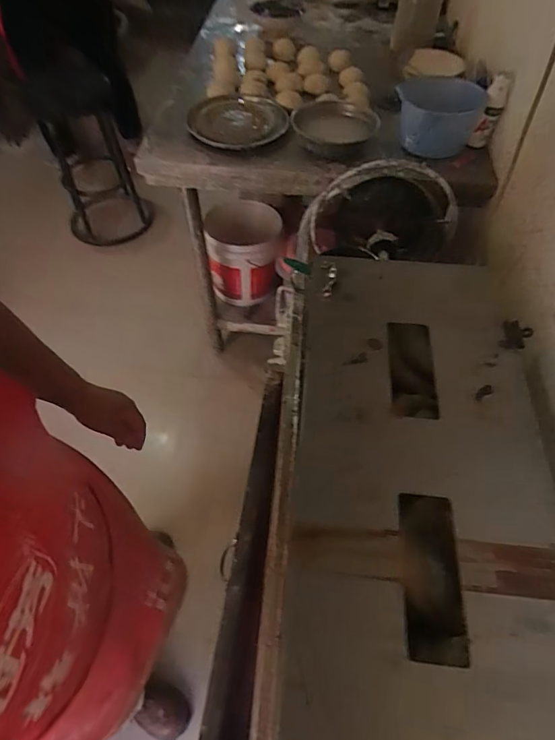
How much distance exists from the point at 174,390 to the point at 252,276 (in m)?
0.56

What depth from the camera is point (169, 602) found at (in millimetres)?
708

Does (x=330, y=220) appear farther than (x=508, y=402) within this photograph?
Yes

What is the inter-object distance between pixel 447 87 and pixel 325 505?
0.96 meters

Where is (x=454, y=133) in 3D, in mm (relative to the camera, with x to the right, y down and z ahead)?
(384, -513, 956)

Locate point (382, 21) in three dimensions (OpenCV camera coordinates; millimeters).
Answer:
(331, -1093, 1383)

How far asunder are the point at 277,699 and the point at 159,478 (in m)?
1.09

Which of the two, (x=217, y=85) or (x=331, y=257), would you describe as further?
(x=217, y=85)

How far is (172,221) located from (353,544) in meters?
1.78

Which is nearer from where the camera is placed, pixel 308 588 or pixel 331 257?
pixel 308 588

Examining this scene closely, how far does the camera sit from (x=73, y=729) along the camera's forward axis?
47.5 cm

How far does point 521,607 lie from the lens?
415mm

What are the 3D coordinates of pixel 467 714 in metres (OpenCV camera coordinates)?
(0.159, 0.287, 0.367)

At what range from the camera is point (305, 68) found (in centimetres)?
112.4

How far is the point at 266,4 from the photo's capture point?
1.29 metres

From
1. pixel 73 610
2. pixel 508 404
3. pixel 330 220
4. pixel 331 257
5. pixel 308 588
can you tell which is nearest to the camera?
pixel 73 610

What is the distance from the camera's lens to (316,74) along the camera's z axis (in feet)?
3.48

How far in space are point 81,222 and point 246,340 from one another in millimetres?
1005

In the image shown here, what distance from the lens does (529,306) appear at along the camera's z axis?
2.534 feet

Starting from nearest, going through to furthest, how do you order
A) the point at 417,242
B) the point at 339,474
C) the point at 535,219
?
the point at 339,474, the point at 535,219, the point at 417,242

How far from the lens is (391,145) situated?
100.6 centimetres

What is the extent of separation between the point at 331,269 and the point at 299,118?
0.60m

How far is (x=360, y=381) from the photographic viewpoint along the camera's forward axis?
0.56m
